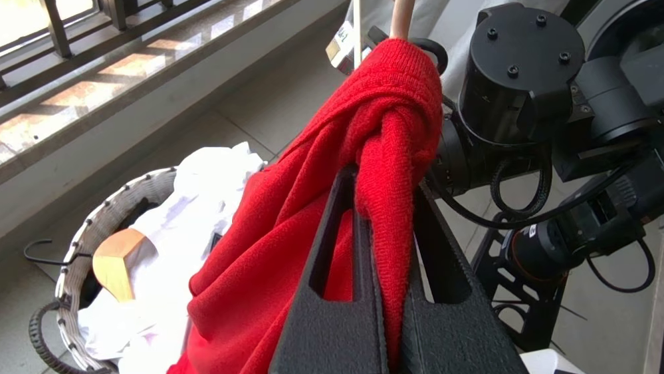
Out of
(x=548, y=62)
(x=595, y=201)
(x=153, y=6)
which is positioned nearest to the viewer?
(x=548, y=62)

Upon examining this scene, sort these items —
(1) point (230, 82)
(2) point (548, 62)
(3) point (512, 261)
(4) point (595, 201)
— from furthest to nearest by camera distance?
(1) point (230, 82), (3) point (512, 261), (4) point (595, 201), (2) point (548, 62)

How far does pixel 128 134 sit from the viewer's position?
1.020m

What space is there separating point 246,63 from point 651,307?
149.1cm

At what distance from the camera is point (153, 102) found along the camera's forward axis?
1.028 metres

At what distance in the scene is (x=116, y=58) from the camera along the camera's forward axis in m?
0.934

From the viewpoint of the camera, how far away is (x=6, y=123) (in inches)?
31.29

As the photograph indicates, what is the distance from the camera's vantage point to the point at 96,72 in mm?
905

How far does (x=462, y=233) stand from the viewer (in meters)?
1.278

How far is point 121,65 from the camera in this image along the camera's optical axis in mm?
936

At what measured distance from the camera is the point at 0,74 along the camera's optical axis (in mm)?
748

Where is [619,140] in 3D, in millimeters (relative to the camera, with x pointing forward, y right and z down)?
(275, 186, -30)

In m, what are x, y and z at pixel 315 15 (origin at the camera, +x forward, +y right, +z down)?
(1.470, -0.056, -0.581)

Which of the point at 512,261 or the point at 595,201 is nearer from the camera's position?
the point at 595,201

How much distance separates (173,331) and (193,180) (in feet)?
0.827

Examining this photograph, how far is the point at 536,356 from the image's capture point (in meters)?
0.383

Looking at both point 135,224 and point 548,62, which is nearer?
point 548,62

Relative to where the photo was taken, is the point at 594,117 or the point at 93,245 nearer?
the point at 594,117

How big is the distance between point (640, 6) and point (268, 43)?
105.9 centimetres

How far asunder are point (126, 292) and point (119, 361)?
9.6 centimetres

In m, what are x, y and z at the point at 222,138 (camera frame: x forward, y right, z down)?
(1.242, -0.311, -0.138)

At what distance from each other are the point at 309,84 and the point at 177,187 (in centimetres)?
79.9

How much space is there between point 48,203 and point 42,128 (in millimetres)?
210
